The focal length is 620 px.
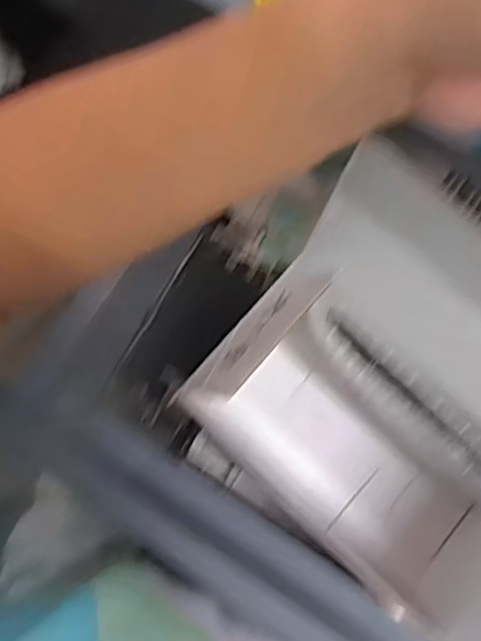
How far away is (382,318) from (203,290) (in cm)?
17.9

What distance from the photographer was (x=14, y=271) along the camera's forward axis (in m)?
0.284

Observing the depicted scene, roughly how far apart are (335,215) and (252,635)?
23.7 cm

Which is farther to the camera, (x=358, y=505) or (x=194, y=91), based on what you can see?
(x=358, y=505)

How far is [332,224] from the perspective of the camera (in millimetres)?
321

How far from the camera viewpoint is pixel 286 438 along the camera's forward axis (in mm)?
458

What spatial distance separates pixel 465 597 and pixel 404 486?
81 millimetres

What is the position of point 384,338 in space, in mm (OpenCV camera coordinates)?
(84, 10, 352)

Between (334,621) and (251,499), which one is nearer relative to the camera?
(334,621)

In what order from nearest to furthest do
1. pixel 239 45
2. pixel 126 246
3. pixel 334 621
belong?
pixel 239 45, pixel 126 246, pixel 334 621

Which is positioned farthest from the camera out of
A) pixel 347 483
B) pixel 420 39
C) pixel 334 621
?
pixel 347 483

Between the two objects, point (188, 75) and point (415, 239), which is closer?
point (188, 75)

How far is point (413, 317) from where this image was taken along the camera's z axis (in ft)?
1.086

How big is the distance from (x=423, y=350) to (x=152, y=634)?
0.194m

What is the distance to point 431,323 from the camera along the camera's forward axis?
12.73 inches

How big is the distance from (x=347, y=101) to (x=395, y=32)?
0.033 metres

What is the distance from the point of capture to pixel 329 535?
17.45 inches

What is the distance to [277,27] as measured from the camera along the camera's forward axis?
8.32 inches

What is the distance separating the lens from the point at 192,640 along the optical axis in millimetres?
313

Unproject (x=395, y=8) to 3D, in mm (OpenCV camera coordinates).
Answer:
(49, -99, 185)

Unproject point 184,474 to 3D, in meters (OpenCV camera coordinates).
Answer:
(-0.038, 0.109, 0.454)

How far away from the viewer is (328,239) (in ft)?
1.081
